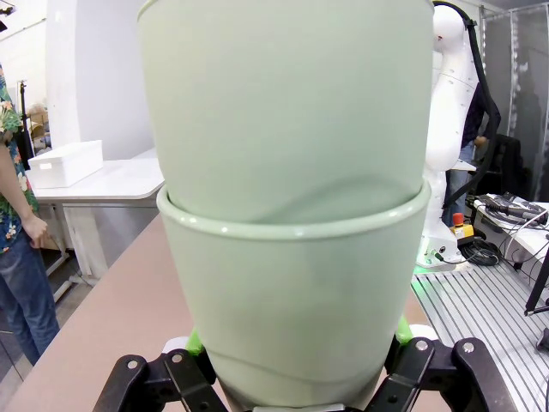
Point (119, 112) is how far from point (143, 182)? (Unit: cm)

The distance is about 125.3 centimetres.

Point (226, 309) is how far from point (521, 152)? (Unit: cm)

The distance is about 363.5 centimetres.

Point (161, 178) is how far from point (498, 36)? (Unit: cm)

The distance is about 381.6 centimetres.

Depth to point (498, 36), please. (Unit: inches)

I'd estimate 98.7 inches.

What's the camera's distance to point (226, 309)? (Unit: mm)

It's 77 millimetres away.

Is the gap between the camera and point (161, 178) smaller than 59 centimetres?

Nope.

